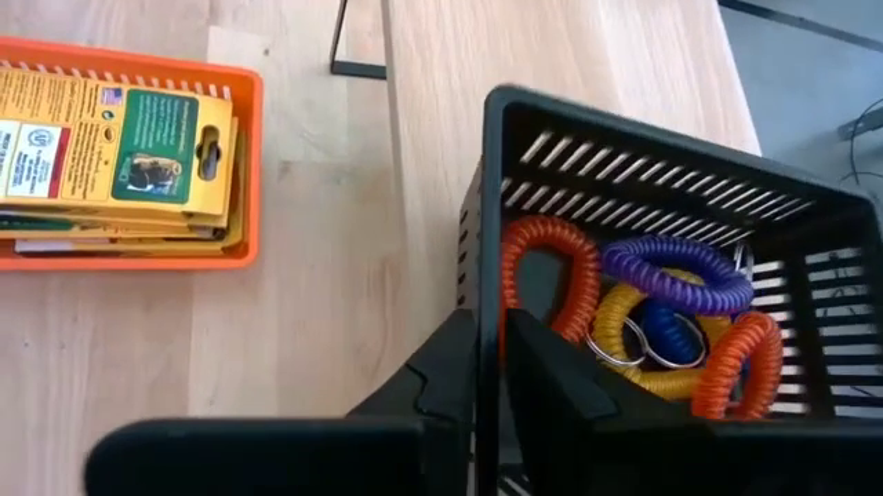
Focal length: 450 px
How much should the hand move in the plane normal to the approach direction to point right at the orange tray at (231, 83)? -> left: 0.128 metres, up: 0.057 metres
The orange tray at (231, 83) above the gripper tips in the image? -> yes
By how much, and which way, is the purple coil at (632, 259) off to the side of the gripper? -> right: 0.060 metres
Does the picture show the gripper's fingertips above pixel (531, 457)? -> yes
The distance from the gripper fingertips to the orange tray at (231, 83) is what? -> 0.216 metres
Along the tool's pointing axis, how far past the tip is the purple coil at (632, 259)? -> 0.060 metres
